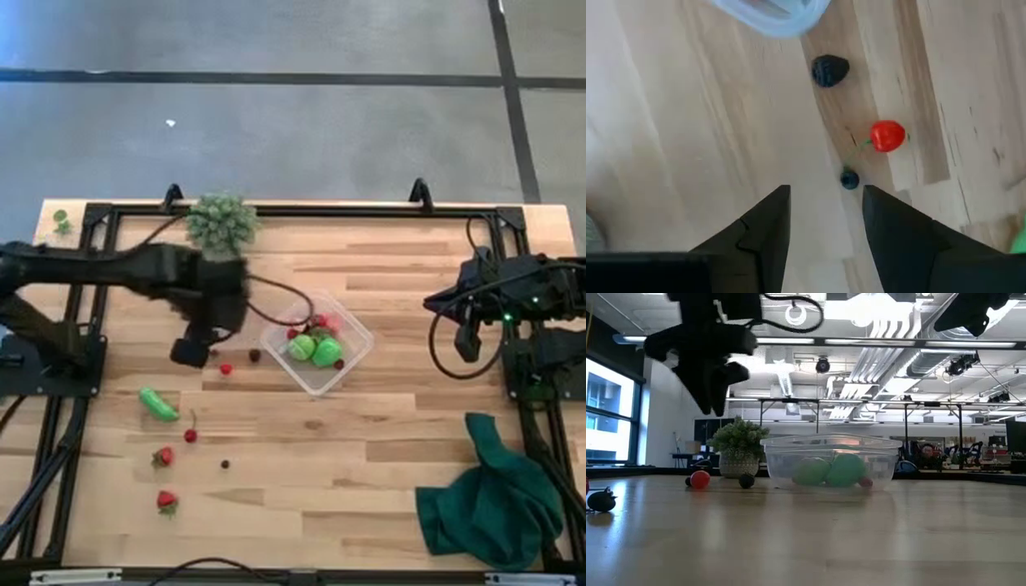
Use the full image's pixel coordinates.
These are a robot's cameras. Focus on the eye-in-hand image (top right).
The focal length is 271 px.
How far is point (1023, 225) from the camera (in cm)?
21.7
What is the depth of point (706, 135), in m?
0.22
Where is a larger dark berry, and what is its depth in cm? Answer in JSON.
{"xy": [830, 70], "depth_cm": 18.8}
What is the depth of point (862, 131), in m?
0.21
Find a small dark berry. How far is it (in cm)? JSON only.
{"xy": [849, 180], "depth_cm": 20.8}
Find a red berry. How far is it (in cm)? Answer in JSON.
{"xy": [887, 135], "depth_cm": 19.2}
